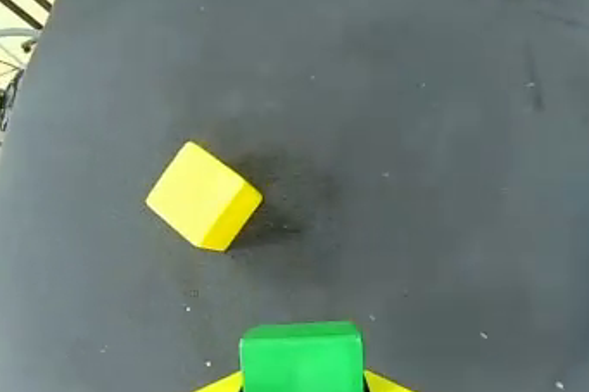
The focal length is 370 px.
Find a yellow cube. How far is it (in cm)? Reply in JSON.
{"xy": [197, 196], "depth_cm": 12.6}
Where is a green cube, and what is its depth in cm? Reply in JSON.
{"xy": [301, 368], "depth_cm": 8.3}
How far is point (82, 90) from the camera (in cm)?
17.3
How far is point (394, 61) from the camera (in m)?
0.154
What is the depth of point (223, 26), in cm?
16.5
